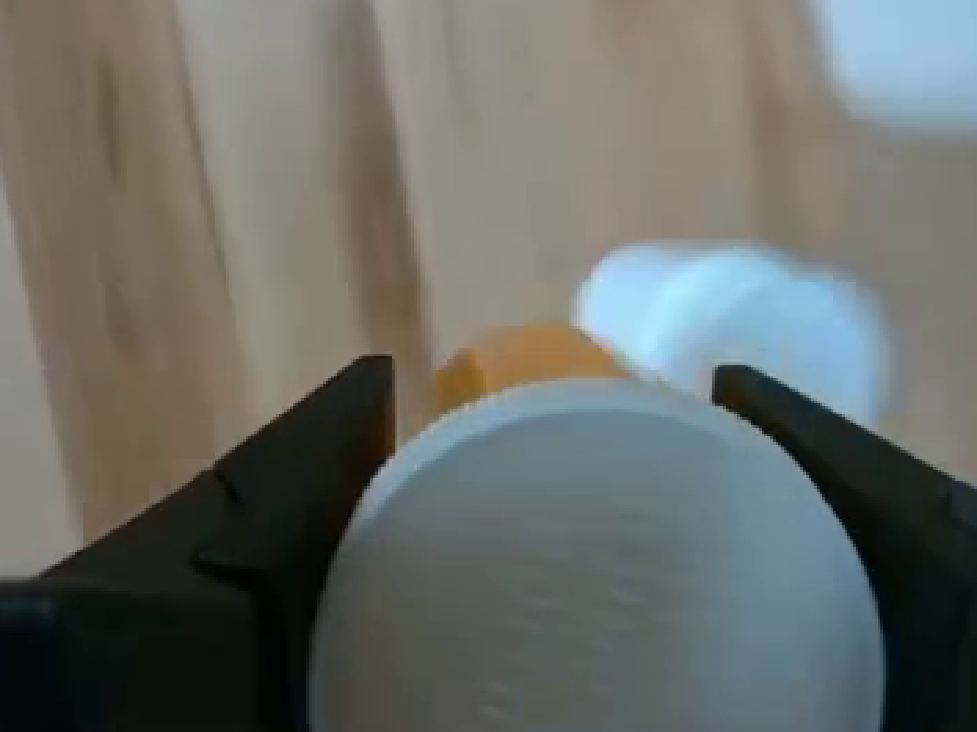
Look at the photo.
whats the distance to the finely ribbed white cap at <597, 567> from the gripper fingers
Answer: Around 4.3 cm
